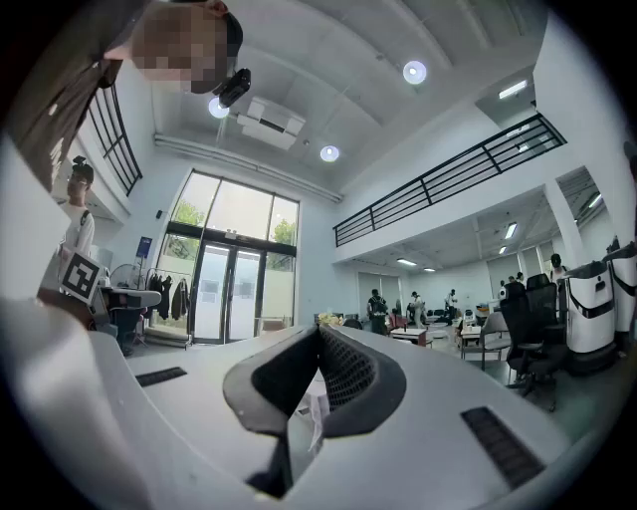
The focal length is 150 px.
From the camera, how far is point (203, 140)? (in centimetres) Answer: The camera is 298.4 centimetres from point (203, 140).
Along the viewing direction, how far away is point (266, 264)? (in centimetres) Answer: 384.0 centimetres, roughly.
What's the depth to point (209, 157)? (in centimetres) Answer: 304.8 centimetres from the camera.
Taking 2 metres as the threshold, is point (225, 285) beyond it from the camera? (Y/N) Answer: Y
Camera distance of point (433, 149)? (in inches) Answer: Roughly 97.8 inches from the viewpoint.
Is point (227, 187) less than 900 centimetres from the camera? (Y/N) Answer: Y
